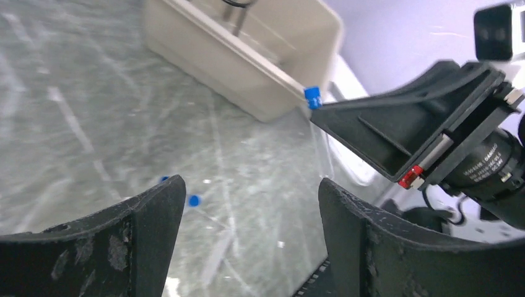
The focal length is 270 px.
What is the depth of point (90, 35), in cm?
38.9
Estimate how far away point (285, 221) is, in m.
0.46
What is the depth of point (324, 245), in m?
0.48
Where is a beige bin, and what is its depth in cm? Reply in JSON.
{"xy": [257, 66], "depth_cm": 34.7}
